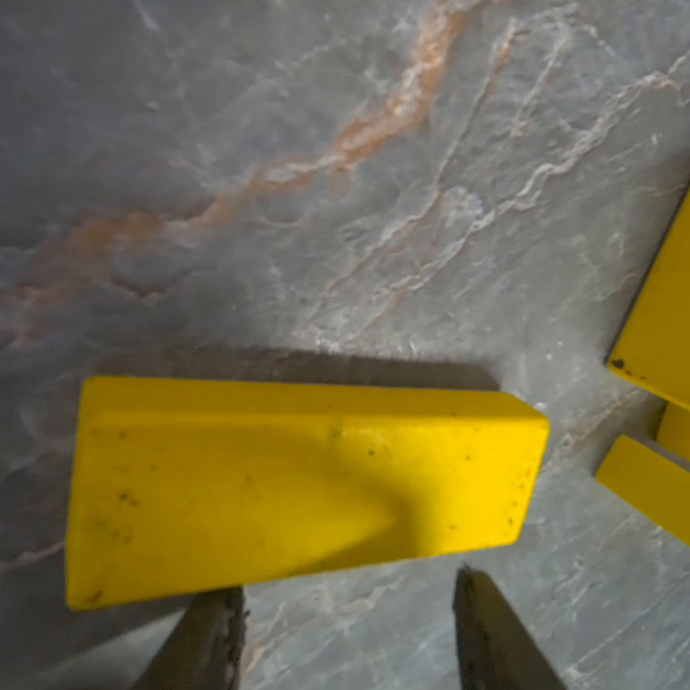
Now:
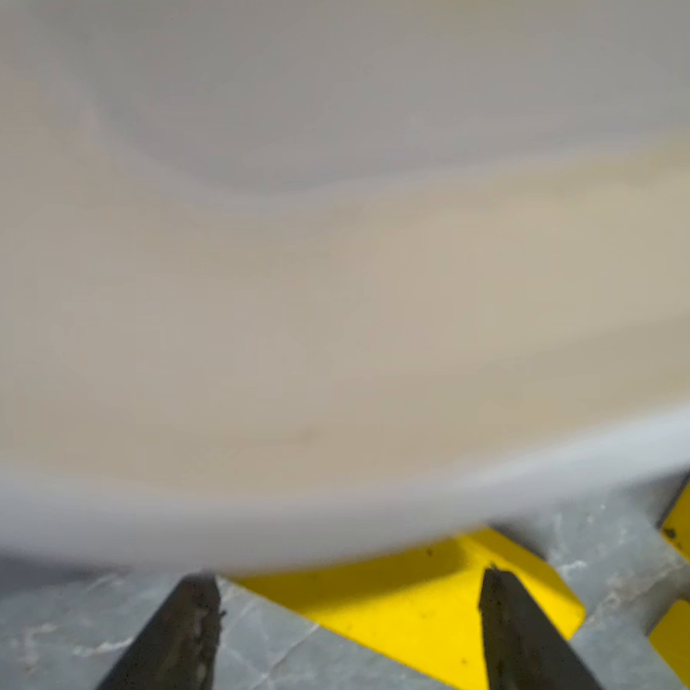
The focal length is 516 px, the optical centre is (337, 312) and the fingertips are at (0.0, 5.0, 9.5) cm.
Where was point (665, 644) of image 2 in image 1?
[611, 478]
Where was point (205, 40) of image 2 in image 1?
out of view
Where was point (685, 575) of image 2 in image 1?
[626, 409]
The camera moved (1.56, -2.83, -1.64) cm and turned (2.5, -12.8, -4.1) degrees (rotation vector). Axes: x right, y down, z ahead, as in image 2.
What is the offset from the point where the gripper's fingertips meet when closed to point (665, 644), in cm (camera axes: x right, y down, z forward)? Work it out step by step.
Same point in image 1: (611, 478)
Lens distortion: small
With the camera's turn undone = (611, 478) rotated by (-2.5, 12.8, 4.1) degrees = (772, 561)
Disparity in x = 772 - 665 = 107 px
Pixels from centre = 772 - 337 = 435 px
Depth = (focal length * move right - pixels from centre * move ahead) / disparity = (516 * 1.56 - 435 * (-1.64)) / 107 = (804.96 - (-713.4)) / 107 = 1518.36 / 107 = 14.2 cm
Right of the camera ~ 9.0 cm
Down from the camera ~ 8.6 cm
From the fingertips = (right, down, depth) - fingertips = (9.0, 8.6, 14.2) - (0.0, 5.0, 9.5) = (9.0, 3.6, 4.7) cm
Between the fingers? no
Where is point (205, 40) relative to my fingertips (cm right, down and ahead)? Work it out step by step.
Same point in image 1: out of view, so can't triangulate
Estimated depth ~ 8.1 cm
Right of the camera ~ -2.1 cm
Down from the camera ~ -4.0 cm
From the fingertips = (right, down, depth) - fingertips = (-2.1, -4.0, 8.1) - (0.0, 5.0, 9.5) = (-2.1, -9.0, -1.4) cm
Between the fingers? no
